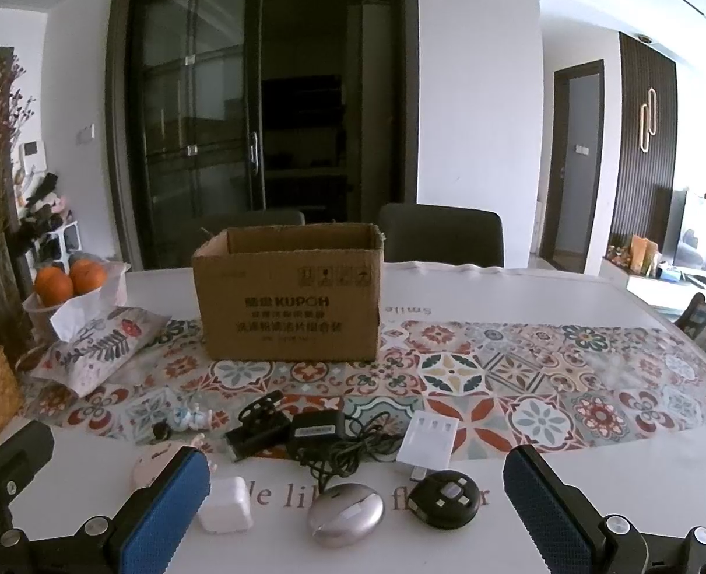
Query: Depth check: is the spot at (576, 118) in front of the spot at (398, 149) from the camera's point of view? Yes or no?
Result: No
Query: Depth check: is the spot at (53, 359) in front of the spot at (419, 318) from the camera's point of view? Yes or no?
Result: Yes
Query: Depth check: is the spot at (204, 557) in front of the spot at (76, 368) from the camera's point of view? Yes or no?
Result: Yes
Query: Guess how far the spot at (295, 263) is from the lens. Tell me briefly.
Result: About 16.0 inches.
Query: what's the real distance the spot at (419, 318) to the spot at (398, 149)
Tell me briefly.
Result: Around 50.5 inches, point to point.
